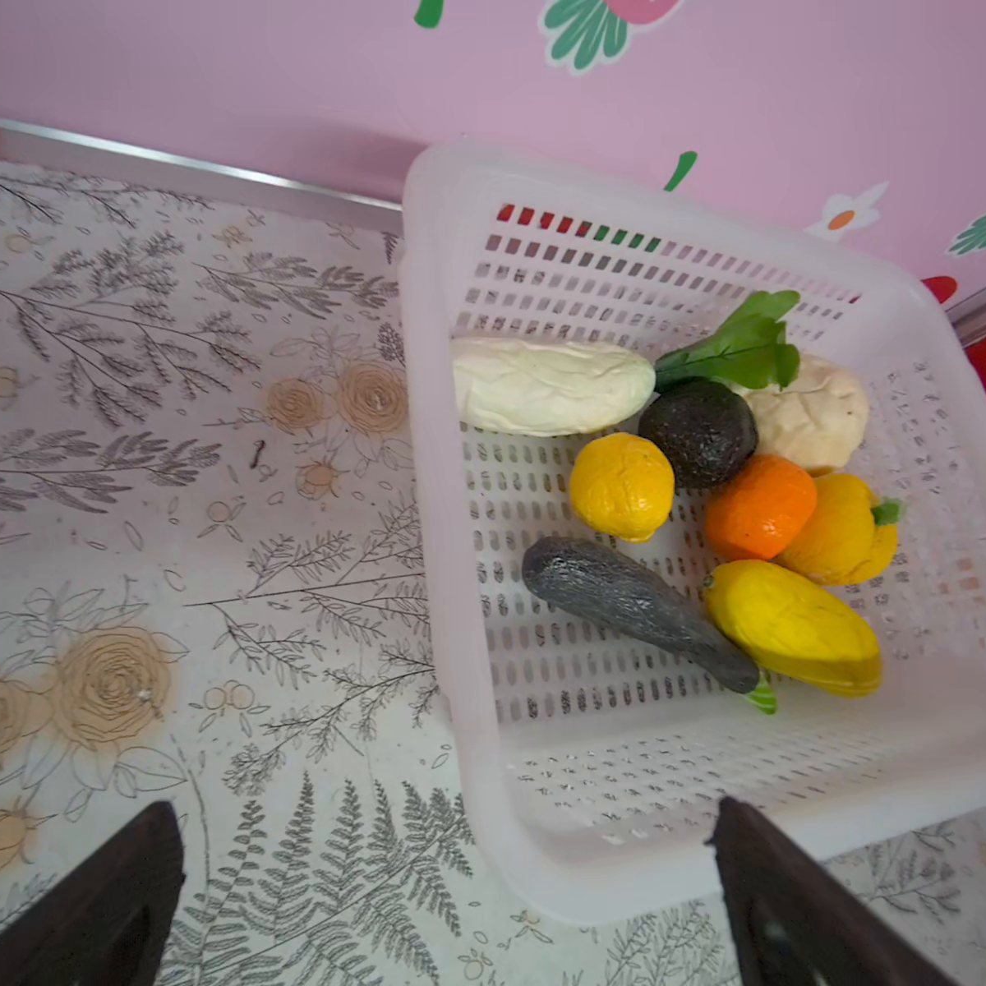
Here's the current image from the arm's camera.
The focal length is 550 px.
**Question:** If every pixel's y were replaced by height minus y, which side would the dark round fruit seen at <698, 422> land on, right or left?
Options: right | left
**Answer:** right

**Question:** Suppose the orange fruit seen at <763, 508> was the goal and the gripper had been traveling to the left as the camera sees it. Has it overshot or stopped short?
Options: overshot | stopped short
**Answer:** overshot

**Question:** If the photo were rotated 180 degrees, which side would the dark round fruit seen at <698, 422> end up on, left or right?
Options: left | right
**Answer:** left

